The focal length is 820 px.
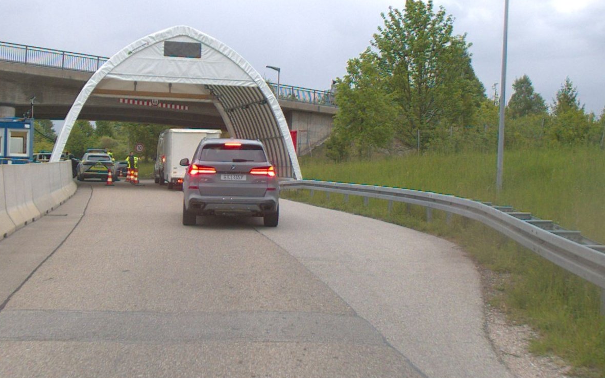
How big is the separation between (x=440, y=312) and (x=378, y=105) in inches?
1495

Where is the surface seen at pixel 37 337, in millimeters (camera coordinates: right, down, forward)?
(-2183, 1168, 6699)

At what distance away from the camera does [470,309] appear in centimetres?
852

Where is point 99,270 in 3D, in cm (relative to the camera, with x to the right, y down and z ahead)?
(-257, 99, 1033)

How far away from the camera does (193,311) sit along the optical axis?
7.98 metres

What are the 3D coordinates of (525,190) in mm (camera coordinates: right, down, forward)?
(5026, 27, 19165)

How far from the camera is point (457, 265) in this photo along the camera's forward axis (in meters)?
11.7

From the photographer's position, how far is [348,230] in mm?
16862

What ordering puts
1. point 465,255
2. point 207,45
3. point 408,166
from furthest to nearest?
point 207,45 > point 408,166 > point 465,255

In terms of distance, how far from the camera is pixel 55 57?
50.3 metres

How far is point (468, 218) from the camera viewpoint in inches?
639

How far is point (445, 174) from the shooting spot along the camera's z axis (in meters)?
25.3

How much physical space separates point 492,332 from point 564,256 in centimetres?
170

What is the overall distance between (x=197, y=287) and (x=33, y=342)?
120 inches

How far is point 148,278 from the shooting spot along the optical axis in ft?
32.2

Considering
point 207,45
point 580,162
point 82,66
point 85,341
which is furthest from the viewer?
point 82,66

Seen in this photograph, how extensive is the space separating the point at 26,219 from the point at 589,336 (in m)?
11.9

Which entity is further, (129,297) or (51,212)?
(51,212)

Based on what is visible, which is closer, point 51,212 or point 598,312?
point 598,312

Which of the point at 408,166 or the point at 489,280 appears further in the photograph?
the point at 408,166

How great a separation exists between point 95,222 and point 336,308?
33.8 ft

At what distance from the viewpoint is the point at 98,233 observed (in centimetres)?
1513

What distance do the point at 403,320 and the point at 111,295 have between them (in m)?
3.10
